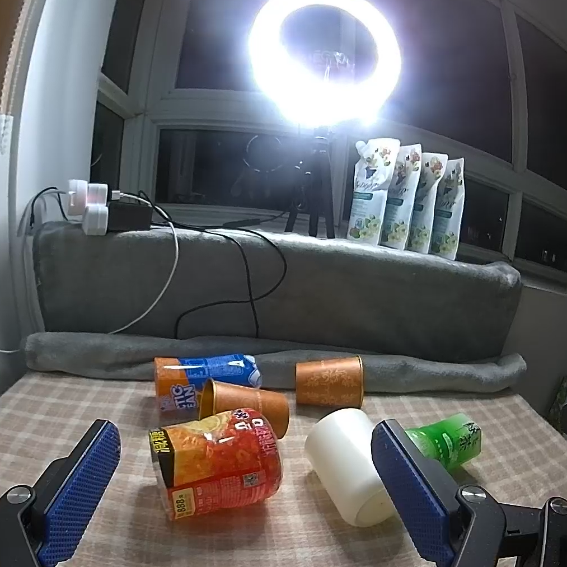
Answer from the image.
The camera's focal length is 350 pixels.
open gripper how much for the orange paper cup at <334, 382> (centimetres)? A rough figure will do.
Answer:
The estimated width of the orange paper cup at <334, 382> is 6 cm.
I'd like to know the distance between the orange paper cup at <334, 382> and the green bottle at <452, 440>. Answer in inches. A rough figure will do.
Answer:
The orange paper cup at <334, 382> and the green bottle at <452, 440> sit about 6 in from each other.
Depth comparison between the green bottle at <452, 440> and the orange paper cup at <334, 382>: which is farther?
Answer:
Out of the green bottle at <452, 440> and the orange paper cup at <334, 382>, the one further from the camera is the orange paper cup.
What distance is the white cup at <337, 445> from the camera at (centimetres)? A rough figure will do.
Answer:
The camera sees the white cup at <337, 445> at a depth of 28 cm.
